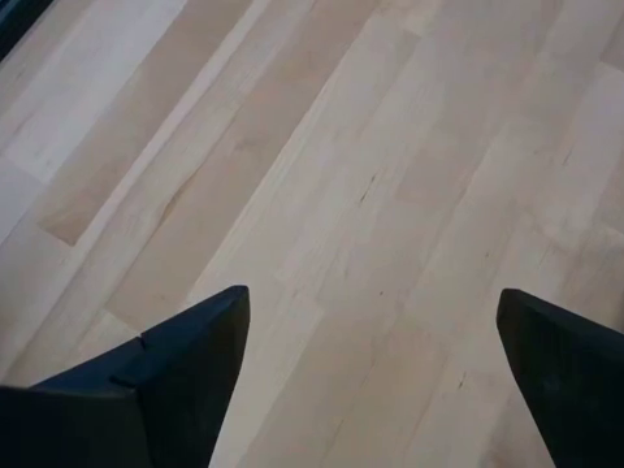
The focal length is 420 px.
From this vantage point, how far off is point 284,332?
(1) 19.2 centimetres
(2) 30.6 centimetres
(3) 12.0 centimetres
2
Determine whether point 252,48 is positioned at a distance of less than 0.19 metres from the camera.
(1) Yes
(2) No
2
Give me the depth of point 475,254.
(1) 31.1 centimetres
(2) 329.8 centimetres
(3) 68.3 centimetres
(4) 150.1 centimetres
1
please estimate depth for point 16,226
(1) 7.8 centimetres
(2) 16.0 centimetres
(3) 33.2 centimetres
3
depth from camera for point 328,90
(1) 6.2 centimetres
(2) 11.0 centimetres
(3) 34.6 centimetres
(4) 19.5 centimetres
3
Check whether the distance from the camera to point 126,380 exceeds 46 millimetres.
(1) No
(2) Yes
2
